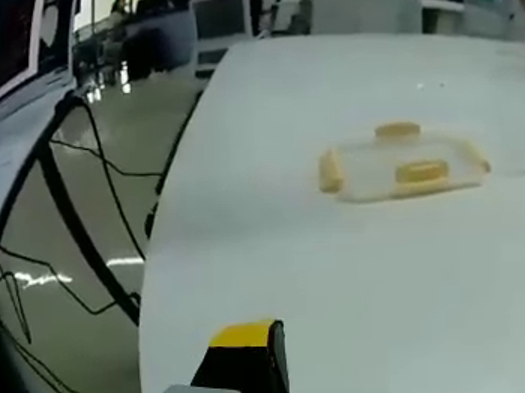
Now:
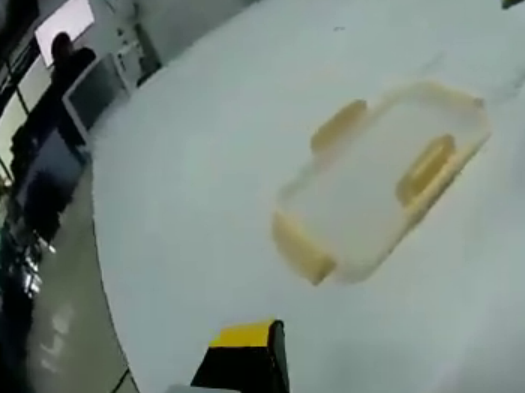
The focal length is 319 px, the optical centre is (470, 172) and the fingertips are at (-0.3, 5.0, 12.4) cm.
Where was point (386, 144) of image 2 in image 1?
[415, 156]
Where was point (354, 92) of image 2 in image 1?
[418, 120]
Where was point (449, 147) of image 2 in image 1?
[442, 169]
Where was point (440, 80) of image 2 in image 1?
[475, 144]
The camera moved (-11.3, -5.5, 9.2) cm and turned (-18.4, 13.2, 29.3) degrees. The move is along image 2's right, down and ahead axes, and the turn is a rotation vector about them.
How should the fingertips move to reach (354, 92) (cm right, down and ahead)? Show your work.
Same point in image 1: (418, 120)
Lens distortion: too large to triangulate
Depth by eye ≈ 31.7 cm
Right of the camera ≈ -12.3 cm
Down from the camera ≈ -8.5 cm
Offset = (right, down, depth) - fingertips = (-12.3, -8.5, 31.7) - (-0.3, 5.0, 12.4) = (-12.0, -13.5, 19.3) cm
Between the fingers? no
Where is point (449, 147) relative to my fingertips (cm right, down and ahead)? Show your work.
Same point in image 1: (442, 169)
Lens distortion: small
With the camera's turn undone = (442, 169) rotated by (18.4, -13.2, -29.3) degrees = (339, 100)
Disparity in x = 339 - 449 = -110 px
Pixels from centre = 339 - 470 = -131 px
Depth = (focal length * move right - pixels from centre * move ahead) / disparity = (319 * (-11.3) - (-131) * 9.2) / (-110) = (-3604.7 - (-1205.2)) / (-110) = -2399.5 / (-110) = 21.8 cm
Right of the camera = (x - centre x) * depth / focal length = (449 - 470) * 21.8 / 319 = -1.4 cm
Down from the camera = (y - centre y) * depth / focal length = (147 - 172) * 21.8 / 319 = -1.7 cm
Offset = (right, down, depth) - fingertips = (-1.4, -1.7, 21.8) - (-0.3, 5.0, 12.4) = (-1.1, -6.7, 9.4) cm
Between the fingers? no
